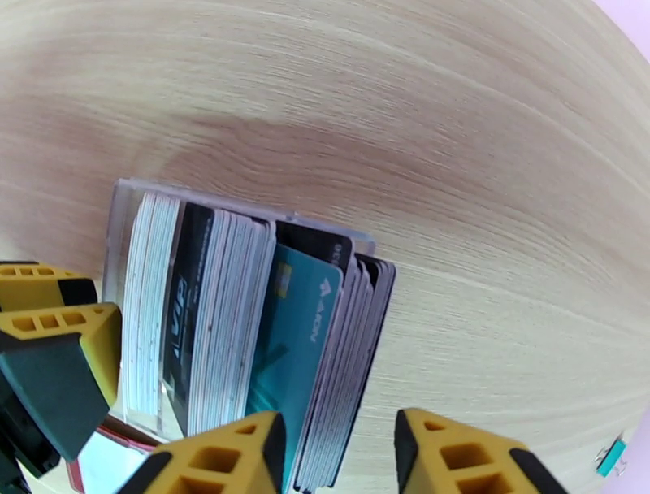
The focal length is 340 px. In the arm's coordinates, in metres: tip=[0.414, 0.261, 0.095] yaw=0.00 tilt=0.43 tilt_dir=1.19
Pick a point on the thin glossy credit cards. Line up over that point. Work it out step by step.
Thin glossy credit cards: pixel (301, 341)
Spot straight below the gripper: (338, 413)
Gap right in the picture ≈ -0.011 m
Gap up in the picture ≈ 0.024 m
Picture right, in the arm's axes = (cos(yaw), sin(yaw)) = (cos(0.00), sin(0.00)) = (1.000, 0.000)
Picture up, in the arm's axes = (-sin(yaw), cos(yaw)) = (0.000, 1.000)
Move = gap right × picture right + gap up × picture up = -0.011 × (1.000, 0.000) + 0.024 × (0.000, 1.000) = (-0.011, 0.024) m
New position = tip + move = (0.414, 0.261) + (-0.011, 0.024) = (0.403, 0.285) m
Length of the move = √((-0.011)² + 0.024²) = 0.026 m
Lined up before moving (within 0.02 m)? 0.026 ≥ 0.02, so no
